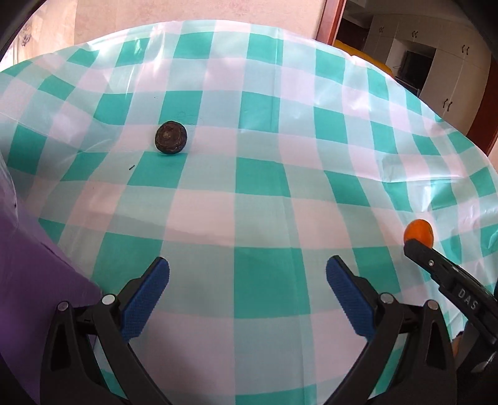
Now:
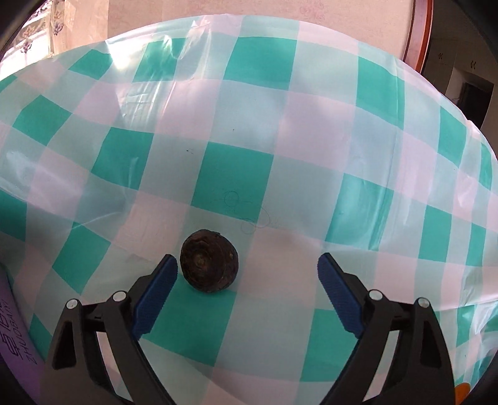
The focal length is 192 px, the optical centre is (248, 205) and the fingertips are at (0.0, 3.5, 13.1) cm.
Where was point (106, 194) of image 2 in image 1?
[103, 129]
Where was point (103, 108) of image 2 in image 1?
[96, 83]
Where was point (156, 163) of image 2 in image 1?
[135, 107]
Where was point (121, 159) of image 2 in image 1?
[112, 109]
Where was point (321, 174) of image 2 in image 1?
[229, 94]
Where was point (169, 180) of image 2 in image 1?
[144, 114]
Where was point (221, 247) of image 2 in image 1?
[177, 125]
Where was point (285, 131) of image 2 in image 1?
[207, 78]
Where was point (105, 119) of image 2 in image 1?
[99, 89]
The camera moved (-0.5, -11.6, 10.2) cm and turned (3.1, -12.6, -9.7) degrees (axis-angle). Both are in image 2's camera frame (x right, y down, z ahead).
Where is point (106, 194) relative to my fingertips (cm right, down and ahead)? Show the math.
Same point in image 1: (103, 129)
Lens distortion: too large to triangulate
Estimated depth ≈ 14.6 cm
Right of the camera ≈ -13.5 cm
Down from the camera ≈ -1.0 cm
From the fingertips = (right, down, depth) - fingertips = (-13.5, -1.0, 14.6) - (0.0, 3.5, 13.1) = (-13.5, -4.5, 1.5) cm
Between the fingers? no
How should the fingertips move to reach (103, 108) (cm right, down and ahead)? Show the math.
Same point in image 1: (96, 83)
Lens distortion: too large to triangulate
Estimated depth ≈ 14.7 cm
Right of the camera ≈ -16.1 cm
Down from the camera ≈ -10.7 cm
From the fingertips = (right, down, depth) - fingertips = (-16.1, -10.7, 14.7) - (0.0, 3.5, 13.1) = (-16.1, -14.2, 1.6) cm
Between the fingers? no
